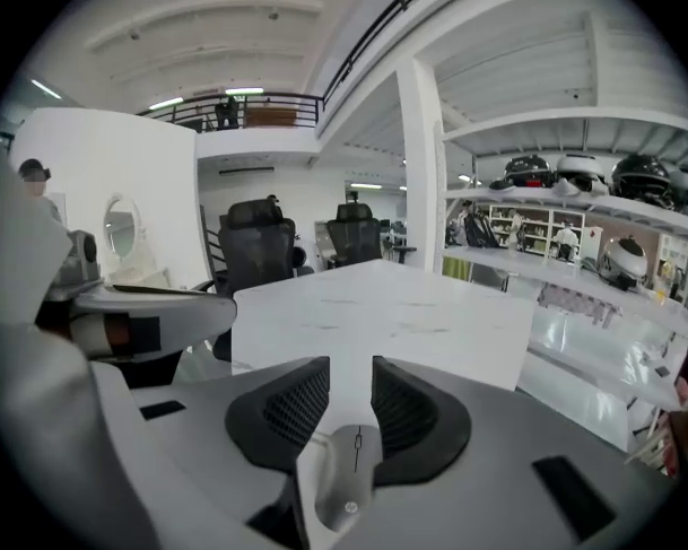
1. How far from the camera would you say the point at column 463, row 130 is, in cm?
73.3 cm
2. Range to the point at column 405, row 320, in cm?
34.9 cm
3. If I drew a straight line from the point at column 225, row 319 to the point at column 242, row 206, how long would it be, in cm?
113.2 cm
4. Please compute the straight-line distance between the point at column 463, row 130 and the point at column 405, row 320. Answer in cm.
124.5 cm
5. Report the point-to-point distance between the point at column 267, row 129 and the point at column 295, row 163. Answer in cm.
132.1 cm
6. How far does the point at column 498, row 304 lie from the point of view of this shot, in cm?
35.3 cm
